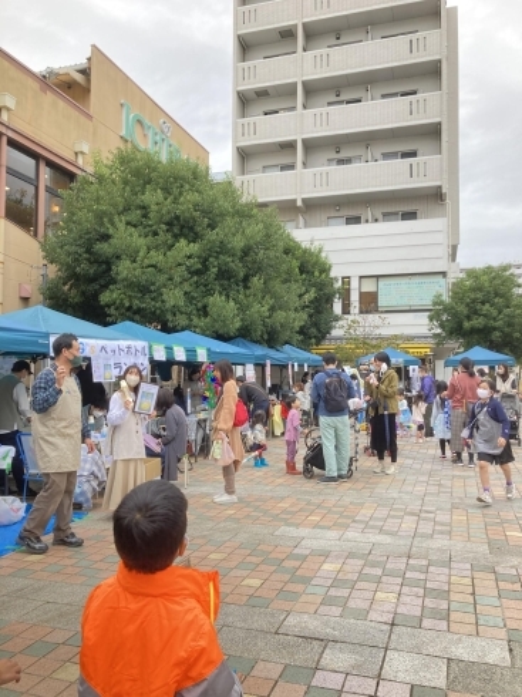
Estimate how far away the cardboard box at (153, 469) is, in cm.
668.9
